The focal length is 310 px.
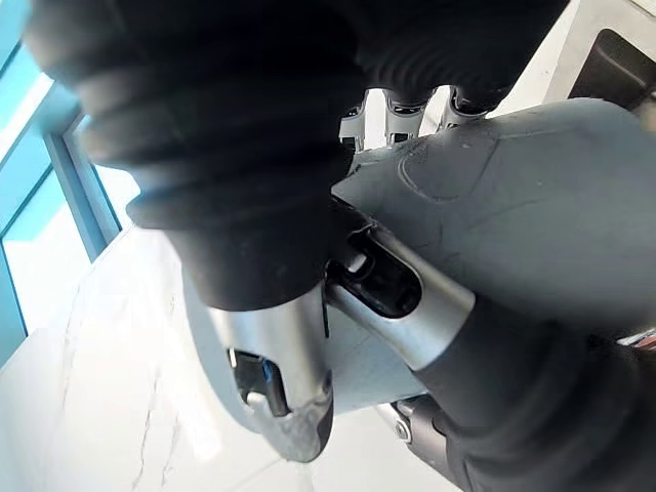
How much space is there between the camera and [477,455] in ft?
0.270

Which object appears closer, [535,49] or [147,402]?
[535,49]

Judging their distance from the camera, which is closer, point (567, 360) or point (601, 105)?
point (567, 360)

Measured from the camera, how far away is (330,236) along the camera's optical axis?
7.1 centimetres

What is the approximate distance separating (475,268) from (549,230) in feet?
0.089

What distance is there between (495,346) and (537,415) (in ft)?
0.059

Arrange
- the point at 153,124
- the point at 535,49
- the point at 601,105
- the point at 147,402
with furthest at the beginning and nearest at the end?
1. the point at 147,402
2. the point at 601,105
3. the point at 535,49
4. the point at 153,124

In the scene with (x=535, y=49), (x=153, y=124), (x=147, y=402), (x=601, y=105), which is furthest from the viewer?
(x=147, y=402)

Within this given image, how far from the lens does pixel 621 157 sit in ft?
0.317

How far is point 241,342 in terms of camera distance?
0.073 meters

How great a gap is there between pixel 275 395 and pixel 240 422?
37mm

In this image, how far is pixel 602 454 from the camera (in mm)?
69

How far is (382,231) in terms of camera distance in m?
0.082

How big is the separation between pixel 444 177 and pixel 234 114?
0.238 ft

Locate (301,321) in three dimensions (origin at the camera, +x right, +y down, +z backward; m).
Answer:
(-0.004, 0.014, -0.071)

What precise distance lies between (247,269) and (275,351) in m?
0.022

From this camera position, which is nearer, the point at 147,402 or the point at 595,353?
the point at 595,353

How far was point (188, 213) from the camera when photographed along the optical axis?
0.057 metres

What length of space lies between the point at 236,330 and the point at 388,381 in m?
0.057

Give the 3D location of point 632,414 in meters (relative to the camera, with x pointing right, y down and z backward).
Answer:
(0.072, 0.036, -0.069)

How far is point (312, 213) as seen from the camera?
0.061 meters

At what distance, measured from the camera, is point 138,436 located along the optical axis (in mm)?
664

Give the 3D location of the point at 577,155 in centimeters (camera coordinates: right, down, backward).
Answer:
(8.3, -3.3, -9.9)
